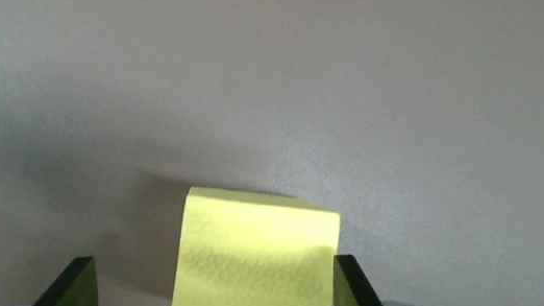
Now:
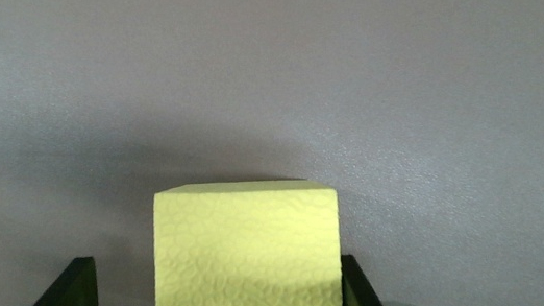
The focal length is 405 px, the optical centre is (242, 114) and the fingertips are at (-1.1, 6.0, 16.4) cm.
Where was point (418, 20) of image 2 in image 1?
[411, 76]
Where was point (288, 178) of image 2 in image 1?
[283, 194]
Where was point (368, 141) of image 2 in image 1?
[353, 173]
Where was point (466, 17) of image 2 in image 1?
[450, 81]
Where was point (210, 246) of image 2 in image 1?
[229, 247]
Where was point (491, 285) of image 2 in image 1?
out of view
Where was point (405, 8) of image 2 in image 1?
[402, 63]
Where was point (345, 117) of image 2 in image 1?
[338, 148]
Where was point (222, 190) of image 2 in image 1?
[246, 200]
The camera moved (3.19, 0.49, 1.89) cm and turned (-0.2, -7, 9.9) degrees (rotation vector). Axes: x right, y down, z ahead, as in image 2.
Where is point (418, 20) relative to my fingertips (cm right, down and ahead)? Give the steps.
Match in image 1: (411, 76)
Lens distortion: small
Without the rotation = (411, 76) rotated by (0.2, 7, -9.9) degrees = (462, 38)
Shift in x = 462 - 418 = 44 px
Pixels from centre = 462 - 242 = 220 px
Depth = (focal length × move right - pixels from centre × move ahead) / shift = (405 × 3.19 - 220 × 1.89) / 44 = (1291.95 - 415.8) / 44 = 876.15 / 44 = 19.9 cm
Right of the camera = (x - centre x) × depth / focal length = (418 - 242) × 19.9 / 405 = 8.6 cm
Down from the camera = (y - centre y) × depth / focal length = (20 - 114) × 19.9 / 405 = -4.6 cm
From the fingertips = (right, down, depth) - fingertips = (8.6, -4.6, 19.9) - (-1.1, 6.0, 16.4) = (9.7, -10.6, 3.5) cm
Would closing now pinch that exact spot? no
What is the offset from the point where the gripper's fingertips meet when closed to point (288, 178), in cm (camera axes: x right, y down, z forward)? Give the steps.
Match in image 1: (283, 194)
Lens distortion: small
Without the rotation = (283, 194) rotated by (0.2, 7, -9.9) degrees = (347, 182)
Shift in x = 347 - 288 = 59 px
Pixels from centre = 347 - 242 = 105 px
Depth = (focal length × move right - pixels from centre × move ahead) / shift = (405 × 3.19 - 105 × 1.89) / 59 = (1291.95 - 198.45) / 59 = 1093.5 / 59 = 18.5 cm
Right of the camera = (x - centre x) × depth / focal length = (288 - 242) × 18.5 / 405 = 2.1 cm
Down from the camera = (y - centre y) × depth / focal length = (178 - 114) × 18.5 / 405 = 2.9 cm
From the fingertips = (right, down, depth) - fingertips = (2.1, 2.9, 18.5) - (-1.1, 6.0, 16.4) = (3.2, -3.1, 2.1) cm
Would closing now pinch that exact spot? no
